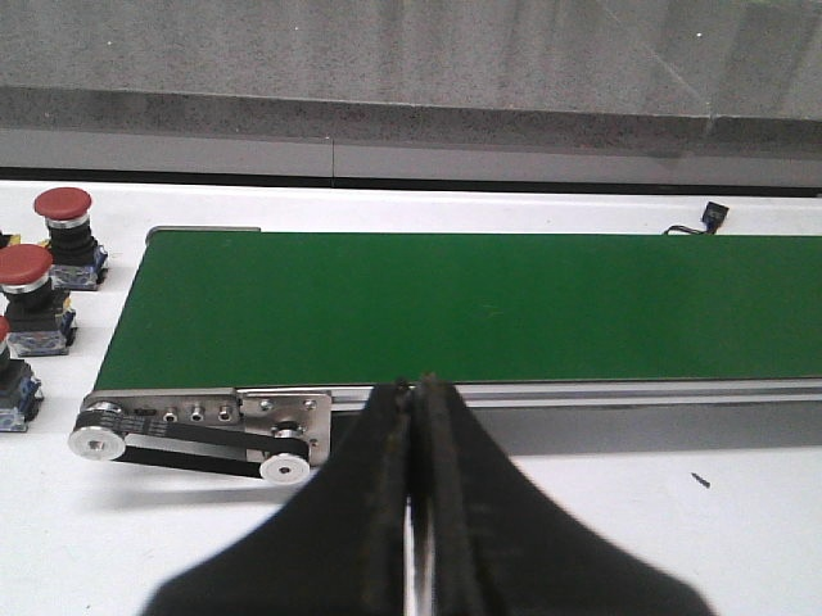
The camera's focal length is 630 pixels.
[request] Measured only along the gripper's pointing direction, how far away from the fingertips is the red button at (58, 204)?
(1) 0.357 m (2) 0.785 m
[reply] (1)
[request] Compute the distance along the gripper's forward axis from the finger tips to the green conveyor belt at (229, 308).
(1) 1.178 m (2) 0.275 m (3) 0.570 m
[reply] (2)
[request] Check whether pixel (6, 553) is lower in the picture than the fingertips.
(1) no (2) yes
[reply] (2)
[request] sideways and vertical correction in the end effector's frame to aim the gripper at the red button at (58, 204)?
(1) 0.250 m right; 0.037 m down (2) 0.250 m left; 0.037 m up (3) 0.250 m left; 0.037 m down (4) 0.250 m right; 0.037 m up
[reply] (3)
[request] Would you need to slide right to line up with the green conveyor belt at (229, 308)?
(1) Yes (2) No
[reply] (2)
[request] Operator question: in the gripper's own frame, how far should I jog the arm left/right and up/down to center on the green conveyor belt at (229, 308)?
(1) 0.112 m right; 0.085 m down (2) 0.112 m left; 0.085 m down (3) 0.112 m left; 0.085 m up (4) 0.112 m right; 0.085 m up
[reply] (2)
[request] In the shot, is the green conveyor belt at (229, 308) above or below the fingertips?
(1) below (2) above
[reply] (2)
